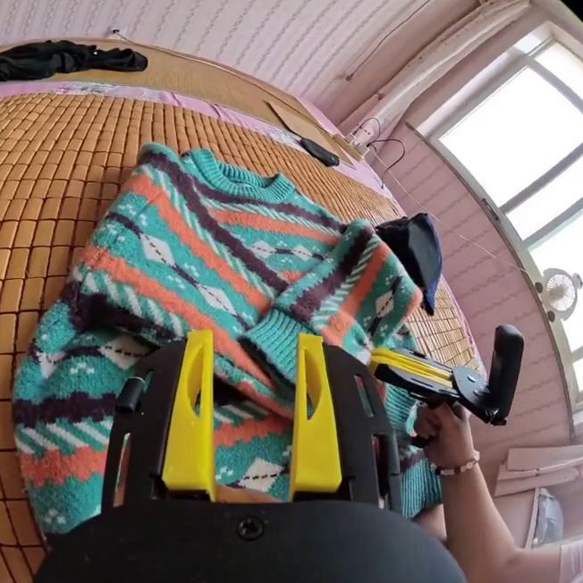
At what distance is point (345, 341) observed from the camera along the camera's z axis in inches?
12.96

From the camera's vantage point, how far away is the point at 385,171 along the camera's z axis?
6.246 feet

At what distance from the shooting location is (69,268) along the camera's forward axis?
0.206 m

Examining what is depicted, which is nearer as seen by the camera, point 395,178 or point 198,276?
point 198,276

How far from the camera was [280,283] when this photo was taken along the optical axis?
0.347 metres

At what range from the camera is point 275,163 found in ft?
2.063

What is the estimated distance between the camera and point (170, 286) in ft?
0.751

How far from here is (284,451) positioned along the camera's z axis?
217 mm

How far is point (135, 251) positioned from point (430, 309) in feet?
2.449

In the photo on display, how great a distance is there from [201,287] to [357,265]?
0.955 ft

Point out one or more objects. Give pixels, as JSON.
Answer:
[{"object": "black garment", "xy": [29, 67]}]

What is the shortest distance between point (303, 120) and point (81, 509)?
1501 mm

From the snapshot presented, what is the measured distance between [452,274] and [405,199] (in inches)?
25.87

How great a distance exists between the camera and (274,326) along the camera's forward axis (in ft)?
0.917

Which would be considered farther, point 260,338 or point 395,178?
point 395,178

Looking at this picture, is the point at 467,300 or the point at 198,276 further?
the point at 467,300

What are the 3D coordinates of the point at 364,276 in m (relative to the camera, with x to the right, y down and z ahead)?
(0.128, -0.028, 0.437)

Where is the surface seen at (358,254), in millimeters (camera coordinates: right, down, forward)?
(124, -70, 462)
